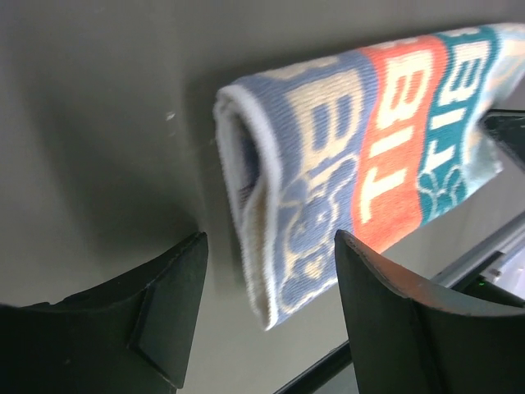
[request] remaining fingertip advance to the towel @ (362, 141), in mm?
[reply] Around 43mm
[request] So if I just push forward from here, do I pass within 40mm of the towel @ (362, 141)? (Y/N)
[reply] N
